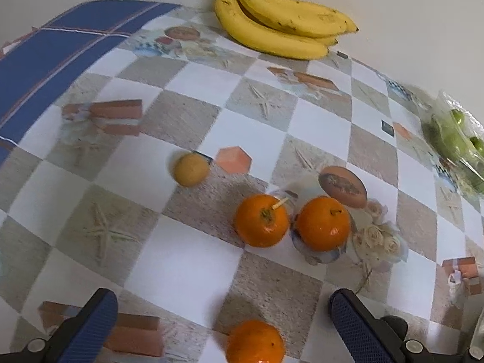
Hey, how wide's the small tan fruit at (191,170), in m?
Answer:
Close to 0.028 metres.
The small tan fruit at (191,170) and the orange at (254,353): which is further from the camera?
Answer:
The small tan fruit sits farther back.
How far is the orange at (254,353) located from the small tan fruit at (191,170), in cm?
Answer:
Around 12.9 centimetres, point to point.
